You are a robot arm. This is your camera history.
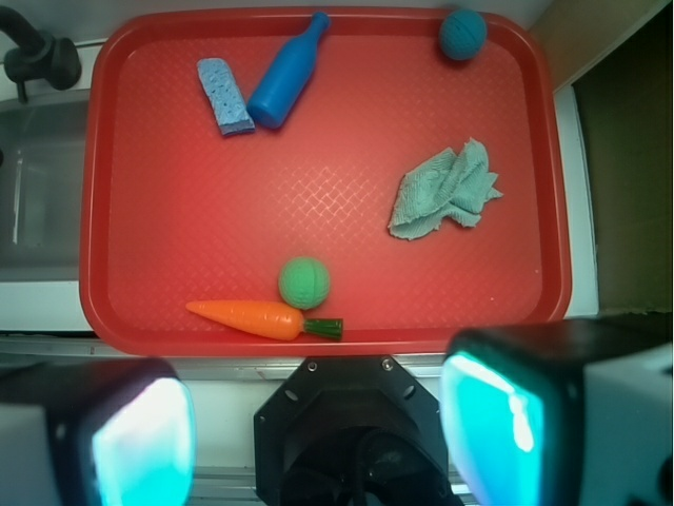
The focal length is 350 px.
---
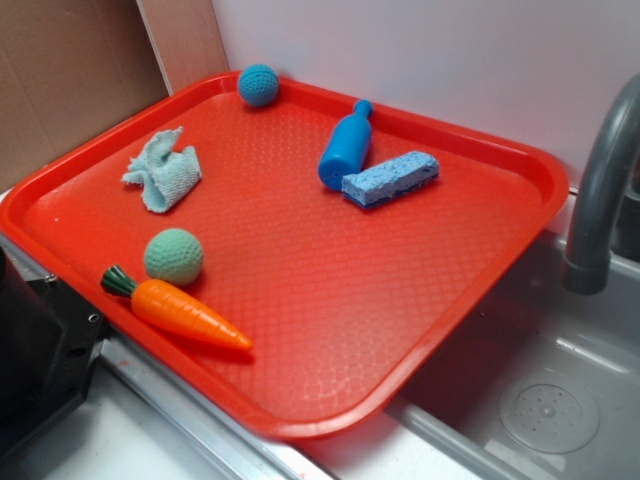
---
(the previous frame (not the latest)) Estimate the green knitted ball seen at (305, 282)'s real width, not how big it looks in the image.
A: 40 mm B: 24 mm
A
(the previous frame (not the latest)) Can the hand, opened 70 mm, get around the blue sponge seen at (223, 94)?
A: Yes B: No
A
